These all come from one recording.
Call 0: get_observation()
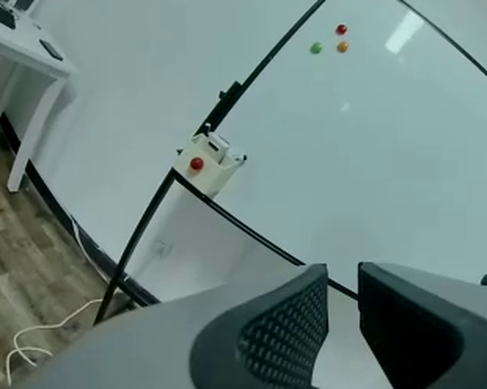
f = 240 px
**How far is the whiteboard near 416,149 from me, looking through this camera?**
54.7 cm

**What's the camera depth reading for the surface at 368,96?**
57.0 cm

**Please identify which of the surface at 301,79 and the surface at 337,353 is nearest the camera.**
the surface at 301,79

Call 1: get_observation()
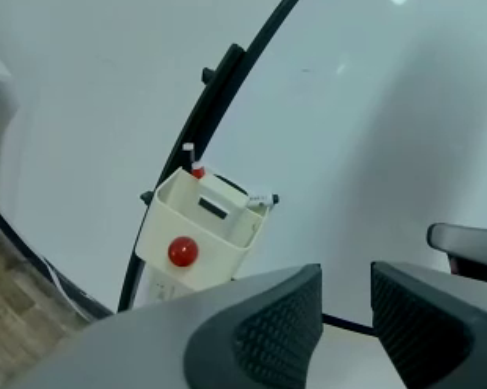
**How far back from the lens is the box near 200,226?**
26.9 cm

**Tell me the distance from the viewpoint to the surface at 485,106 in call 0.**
45.5 cm

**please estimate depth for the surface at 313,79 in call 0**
60.8 cm

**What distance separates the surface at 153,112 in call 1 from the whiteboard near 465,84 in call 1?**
49.8 cm

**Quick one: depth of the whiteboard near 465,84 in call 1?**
23.2 cm

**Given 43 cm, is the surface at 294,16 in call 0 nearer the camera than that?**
no

